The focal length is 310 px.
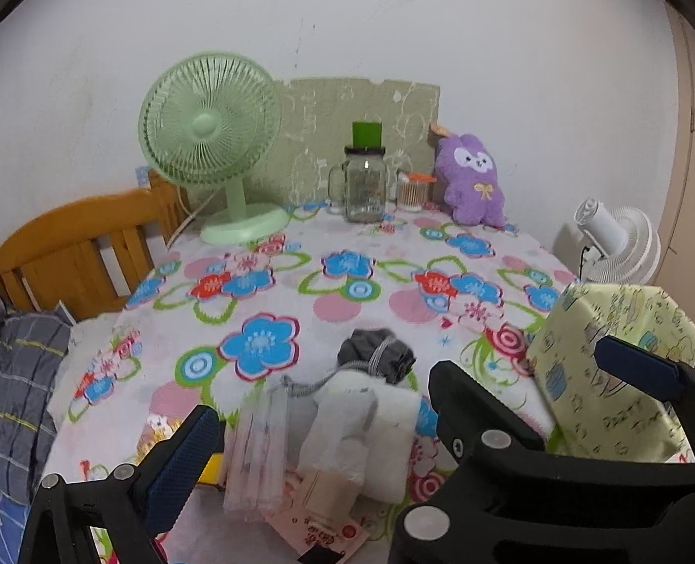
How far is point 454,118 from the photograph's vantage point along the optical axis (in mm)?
586

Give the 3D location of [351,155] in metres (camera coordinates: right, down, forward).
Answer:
(0.007, -0.218, 0.493)

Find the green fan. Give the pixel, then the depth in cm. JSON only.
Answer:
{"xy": [210, 138], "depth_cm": 35.8}

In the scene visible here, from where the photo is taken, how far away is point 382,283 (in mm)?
378

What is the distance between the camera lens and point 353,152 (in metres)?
0.488

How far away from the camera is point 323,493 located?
137 millimetres

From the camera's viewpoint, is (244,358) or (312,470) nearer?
(312,470)

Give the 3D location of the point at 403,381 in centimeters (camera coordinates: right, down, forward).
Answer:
(4.8, 8.4, 24.7)

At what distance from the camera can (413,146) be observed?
617mm

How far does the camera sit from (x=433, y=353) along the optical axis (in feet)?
0.904

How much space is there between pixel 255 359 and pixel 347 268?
0.189m

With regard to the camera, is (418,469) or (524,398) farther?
(524,398)

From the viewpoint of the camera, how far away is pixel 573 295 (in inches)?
7.52

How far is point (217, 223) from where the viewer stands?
0.523 metres

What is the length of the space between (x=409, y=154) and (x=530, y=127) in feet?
1.122

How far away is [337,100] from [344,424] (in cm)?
60.1

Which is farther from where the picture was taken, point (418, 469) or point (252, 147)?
point (252, 147)

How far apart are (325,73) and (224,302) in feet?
1.614
